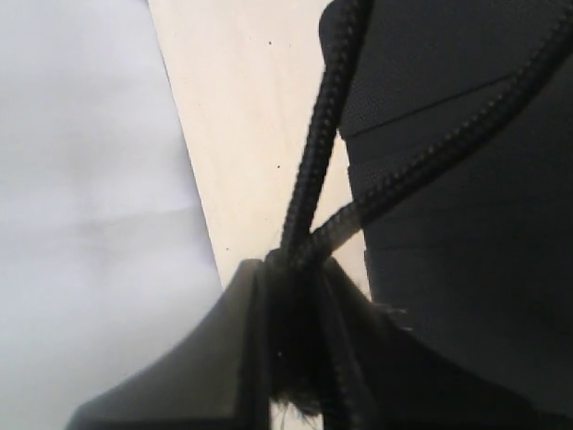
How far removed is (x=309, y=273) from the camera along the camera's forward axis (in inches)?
4.40

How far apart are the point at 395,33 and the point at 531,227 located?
8.4cm

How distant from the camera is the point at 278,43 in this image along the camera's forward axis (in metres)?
0.320

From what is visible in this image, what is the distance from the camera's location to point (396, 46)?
0.169 meters

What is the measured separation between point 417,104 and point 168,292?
12.64 inches

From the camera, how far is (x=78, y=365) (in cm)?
36.7

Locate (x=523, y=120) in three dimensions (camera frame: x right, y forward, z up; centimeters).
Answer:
(7.4, 14.2, 3.0)

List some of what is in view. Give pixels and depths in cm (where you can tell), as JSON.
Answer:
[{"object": "black cord", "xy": [317, 129]}, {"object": "case", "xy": [474, 223], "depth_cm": 16.1}]

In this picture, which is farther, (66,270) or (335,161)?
(66,270)

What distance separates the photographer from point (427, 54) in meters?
0.159

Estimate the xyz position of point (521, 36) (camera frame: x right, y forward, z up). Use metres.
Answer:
(0.070, 0.133, 0.053)

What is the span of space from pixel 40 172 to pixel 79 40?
137mm

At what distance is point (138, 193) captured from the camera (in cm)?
42.5

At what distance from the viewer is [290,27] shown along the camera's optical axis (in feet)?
1.006

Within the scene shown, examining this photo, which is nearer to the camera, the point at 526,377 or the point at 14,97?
the point at 526,377

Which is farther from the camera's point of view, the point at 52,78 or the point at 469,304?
the point at 52,78

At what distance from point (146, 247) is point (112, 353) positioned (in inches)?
3.64

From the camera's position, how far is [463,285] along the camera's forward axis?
0.168 metres
